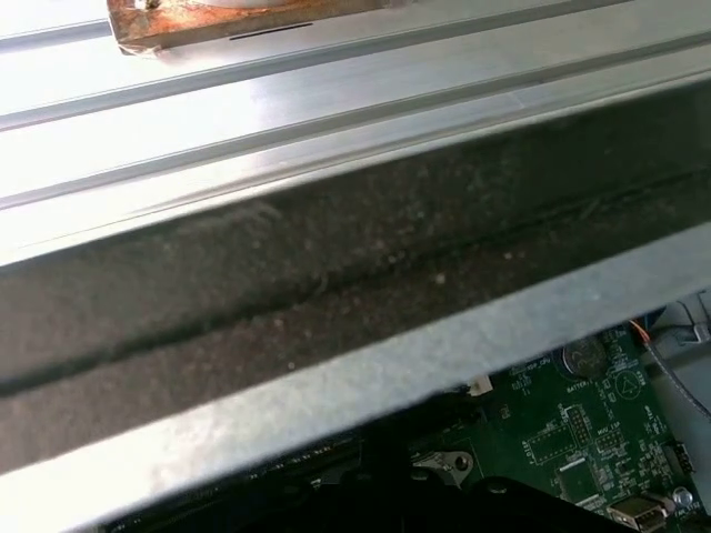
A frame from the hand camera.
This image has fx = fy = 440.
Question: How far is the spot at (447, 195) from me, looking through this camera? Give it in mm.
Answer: 35 mm

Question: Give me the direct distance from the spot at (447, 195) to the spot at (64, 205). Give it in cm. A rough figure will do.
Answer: 22 cm

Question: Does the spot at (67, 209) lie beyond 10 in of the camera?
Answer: no

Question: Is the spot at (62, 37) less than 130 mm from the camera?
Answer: no

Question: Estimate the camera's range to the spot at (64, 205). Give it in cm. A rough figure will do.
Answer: 20 cm

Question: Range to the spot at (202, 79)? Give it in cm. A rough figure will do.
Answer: 22 cm

